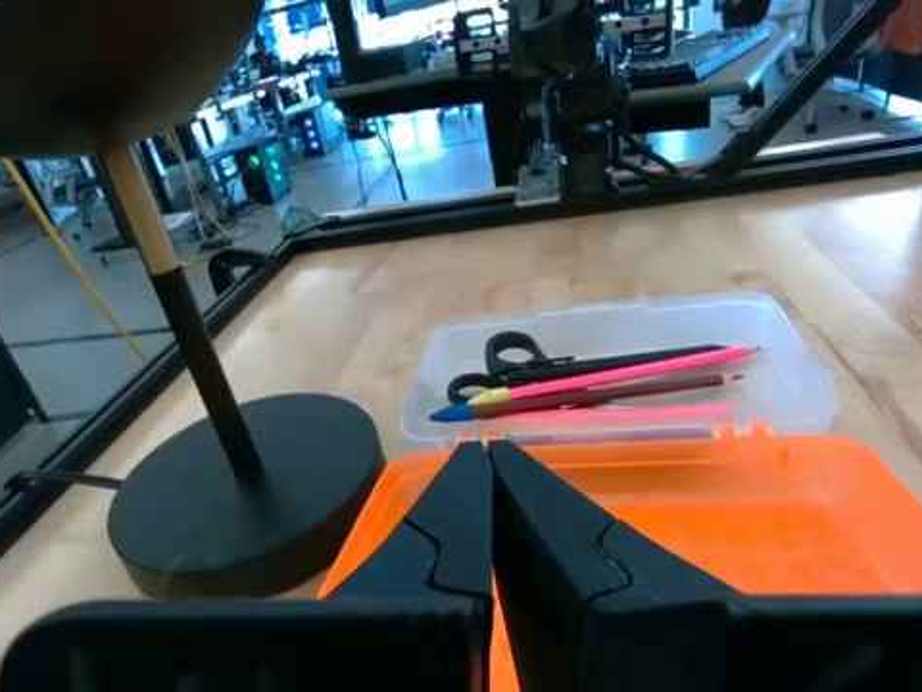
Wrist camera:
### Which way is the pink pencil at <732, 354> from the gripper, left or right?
The pink pencil at <732, 354>? right.

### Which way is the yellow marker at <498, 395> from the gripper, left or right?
The yellow marker at <498, 395>? right.

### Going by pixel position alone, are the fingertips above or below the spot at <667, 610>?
The fingertips appear above the spot at <667, 610> in the image.

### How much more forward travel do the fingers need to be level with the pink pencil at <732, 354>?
I'd say 239 mm.

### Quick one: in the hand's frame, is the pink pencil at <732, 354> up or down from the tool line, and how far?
The up/down offset of the pink pencil at <732, 354> from the tool axis, in the gripper frame, is 68 mm down.

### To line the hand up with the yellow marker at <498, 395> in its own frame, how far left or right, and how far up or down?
It's 32 mm to the right and 90 mm down.

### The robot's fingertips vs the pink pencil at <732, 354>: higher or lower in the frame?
In the frame, the robot's fingertips appear lower than the pink pencil at <732, 354>.

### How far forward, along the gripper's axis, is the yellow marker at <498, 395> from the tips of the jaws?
232 mm along the approach axis.

